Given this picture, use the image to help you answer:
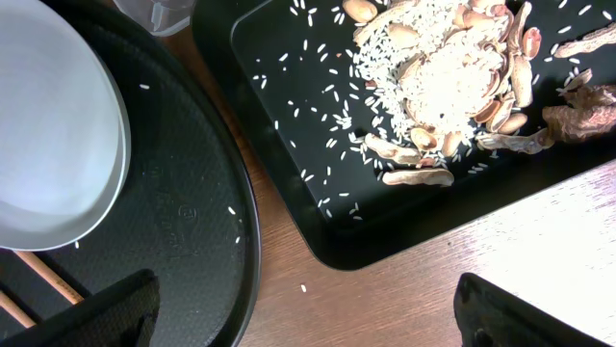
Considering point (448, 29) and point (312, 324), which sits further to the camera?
point (312, 324)

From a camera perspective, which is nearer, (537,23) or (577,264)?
(537,23)

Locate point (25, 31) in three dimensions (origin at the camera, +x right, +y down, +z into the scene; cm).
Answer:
(-19.4, -9.8, 21.5)

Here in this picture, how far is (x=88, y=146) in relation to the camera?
0.234 metres

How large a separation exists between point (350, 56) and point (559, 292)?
23.4 centimetres

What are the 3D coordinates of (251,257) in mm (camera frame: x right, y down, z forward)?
(-39, 62, 229)

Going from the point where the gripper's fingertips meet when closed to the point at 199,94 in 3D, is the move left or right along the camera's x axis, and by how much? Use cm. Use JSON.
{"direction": "left", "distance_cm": 7.0}

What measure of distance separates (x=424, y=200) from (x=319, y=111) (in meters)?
0.098

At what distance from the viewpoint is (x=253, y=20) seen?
205mm

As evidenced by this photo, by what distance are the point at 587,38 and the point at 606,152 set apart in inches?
2.82

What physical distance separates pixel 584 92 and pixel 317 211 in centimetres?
18.6

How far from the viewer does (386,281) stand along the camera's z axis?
244mm

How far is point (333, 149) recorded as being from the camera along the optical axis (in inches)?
8.66

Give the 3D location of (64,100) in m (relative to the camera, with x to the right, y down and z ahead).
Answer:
(-0.177, -0.053, 0.227)

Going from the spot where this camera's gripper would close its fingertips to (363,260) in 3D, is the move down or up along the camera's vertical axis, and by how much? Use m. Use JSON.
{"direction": "down", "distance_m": 0.021}

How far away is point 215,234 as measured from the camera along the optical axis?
242mm

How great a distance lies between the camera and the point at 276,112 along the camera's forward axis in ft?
0.713

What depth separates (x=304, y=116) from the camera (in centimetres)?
21.6

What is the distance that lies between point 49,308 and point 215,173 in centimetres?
20.4

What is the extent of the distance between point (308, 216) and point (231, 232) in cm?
6.6

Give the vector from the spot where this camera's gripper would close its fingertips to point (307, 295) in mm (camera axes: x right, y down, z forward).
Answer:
(2, 64, 158)

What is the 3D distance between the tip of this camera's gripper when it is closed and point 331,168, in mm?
135

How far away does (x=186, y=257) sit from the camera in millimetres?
250

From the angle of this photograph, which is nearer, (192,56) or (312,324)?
(192,56)

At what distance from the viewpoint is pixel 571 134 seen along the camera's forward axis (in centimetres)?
18.8
